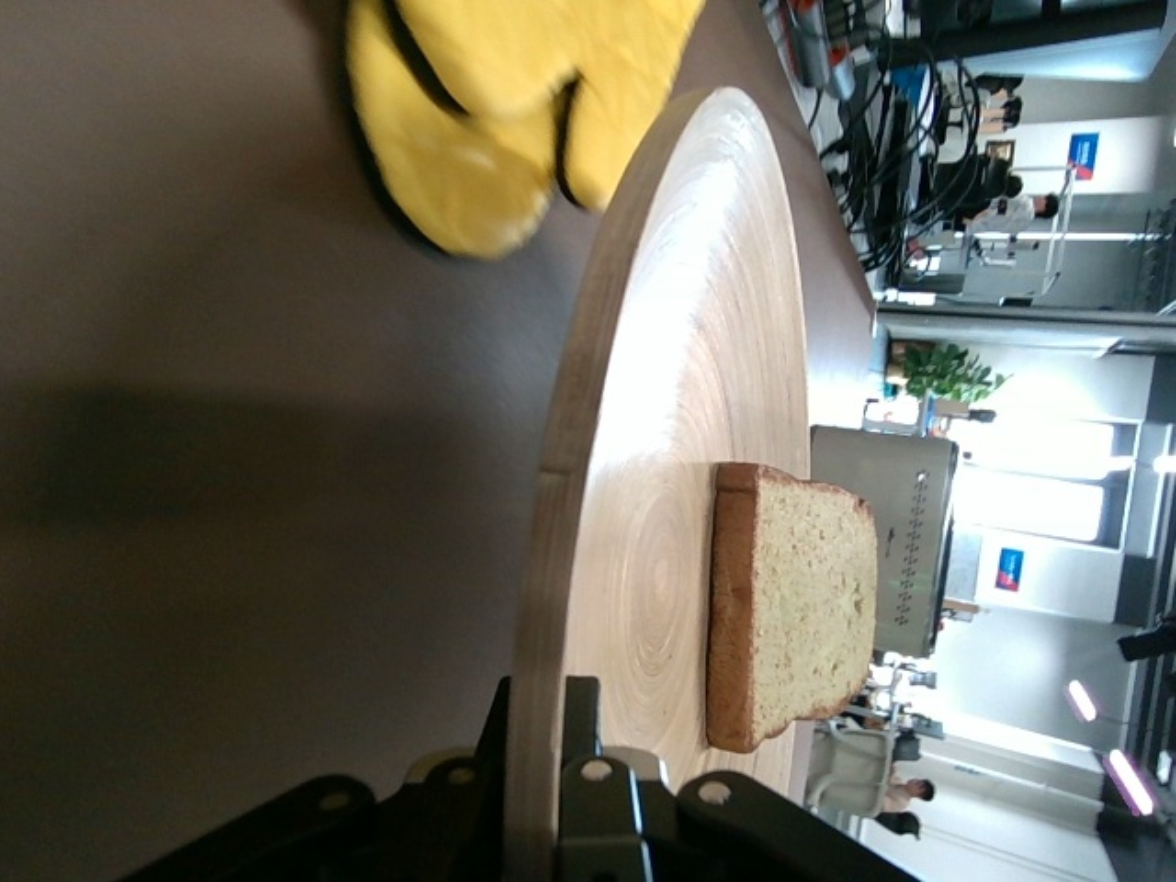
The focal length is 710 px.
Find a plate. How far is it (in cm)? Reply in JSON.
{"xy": [678, 368], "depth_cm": 23.9}
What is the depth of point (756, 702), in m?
0.28
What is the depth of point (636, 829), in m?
0.10
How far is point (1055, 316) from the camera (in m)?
1.24
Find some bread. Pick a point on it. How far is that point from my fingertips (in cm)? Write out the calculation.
Where the fingertips would meet: pixel (549, 718), depth ≈ 16.4 cm
Bread: pixel (789, 609), depth ≈ 29.8 cm
Forward = object depth − fingertip depth = 29.8 − 16.4 = 13.4 cm
Right of the fingertips ≈ 9.2 cm
Down from the fingertips ≈ 0.5 cm
Distance = √(forward² + right² + down²) = √(13.4² + 9.2² + 0.5²) = 16.3 cm
